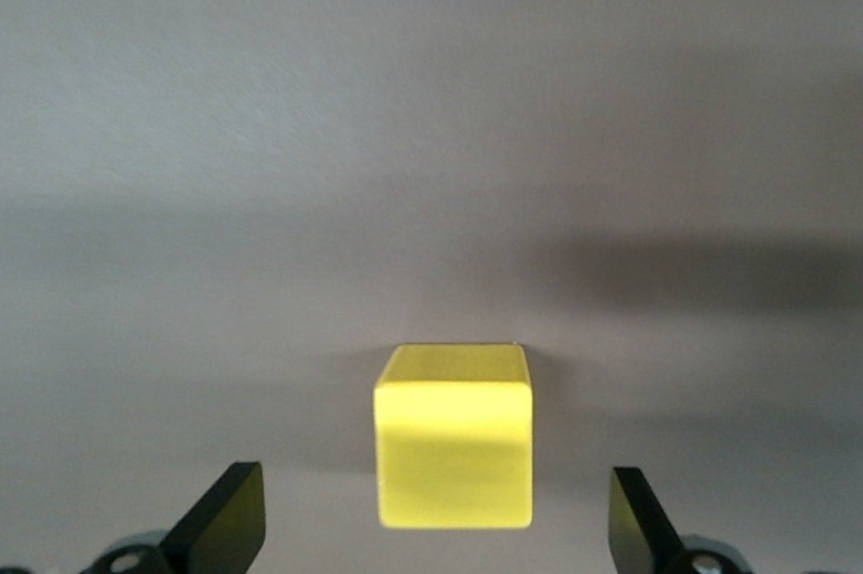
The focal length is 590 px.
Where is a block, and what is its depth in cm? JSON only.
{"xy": [455, 436], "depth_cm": 18.1}
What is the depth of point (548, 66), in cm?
21.9
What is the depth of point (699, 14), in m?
0.216
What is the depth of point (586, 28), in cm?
21.8
